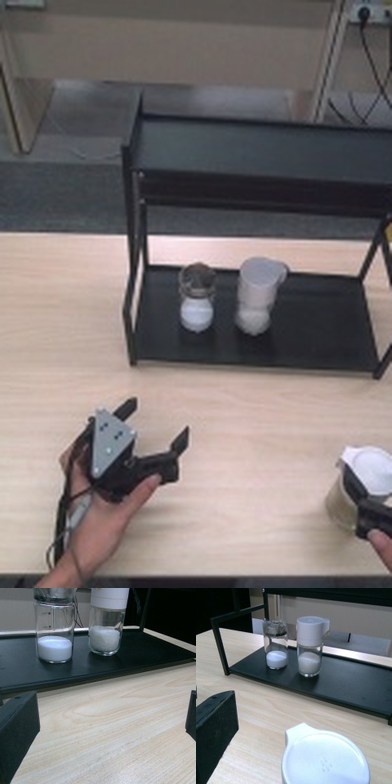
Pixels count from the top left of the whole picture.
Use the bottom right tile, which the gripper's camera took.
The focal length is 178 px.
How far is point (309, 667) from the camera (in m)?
0.41
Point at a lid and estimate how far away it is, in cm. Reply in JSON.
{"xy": [325, 759], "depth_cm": 12.3}
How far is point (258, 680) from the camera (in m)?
0.43
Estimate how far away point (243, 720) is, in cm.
32.5
